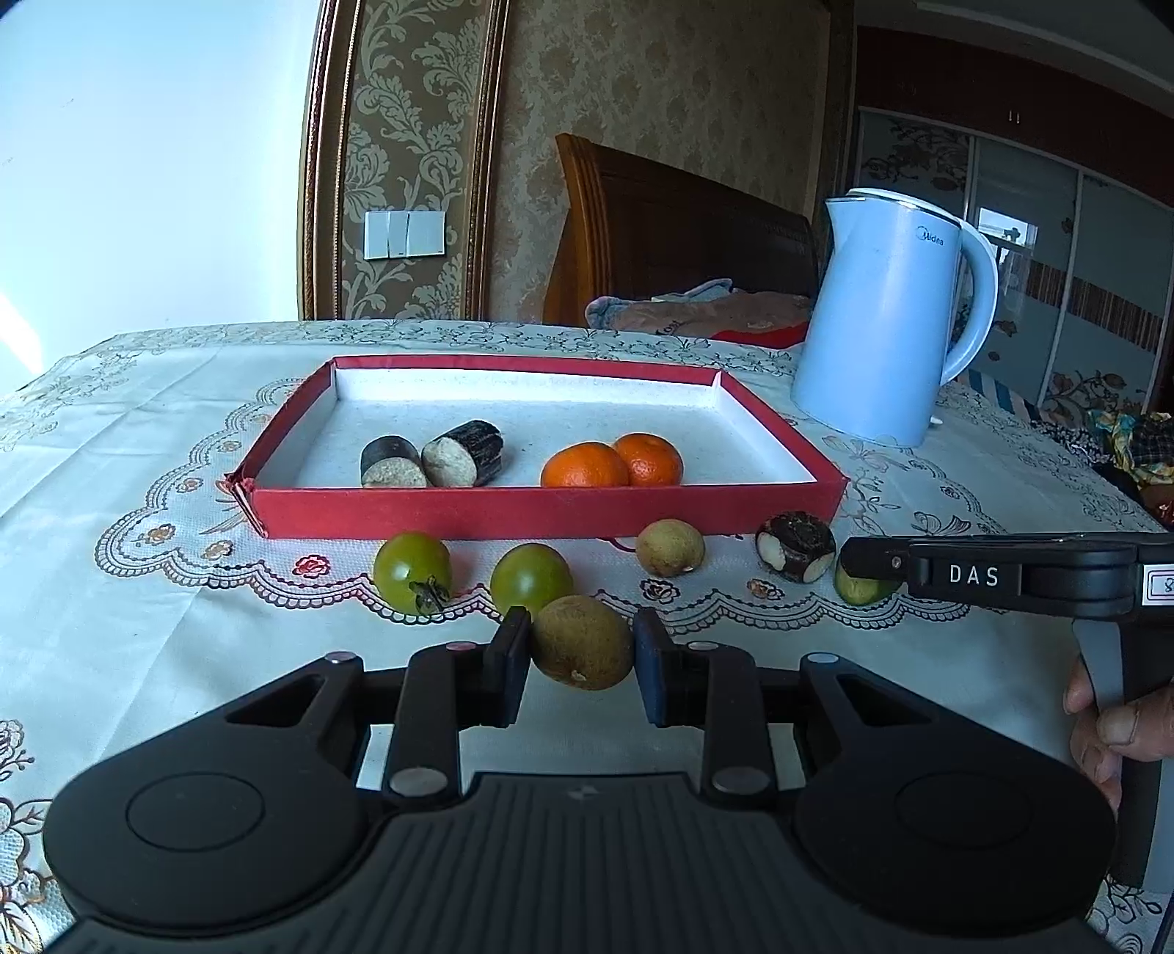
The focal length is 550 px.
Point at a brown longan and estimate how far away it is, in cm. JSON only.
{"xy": [582, 641], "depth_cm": 13.6}
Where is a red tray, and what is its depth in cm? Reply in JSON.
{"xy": [544, 512], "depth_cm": 25.0}
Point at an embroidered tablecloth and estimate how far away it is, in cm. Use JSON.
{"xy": [147, 470], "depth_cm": 27.0}
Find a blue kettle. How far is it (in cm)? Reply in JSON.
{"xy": [888, 316], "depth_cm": 41.1}
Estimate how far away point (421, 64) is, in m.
0.747
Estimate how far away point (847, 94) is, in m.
2.238
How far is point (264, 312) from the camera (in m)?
0.788
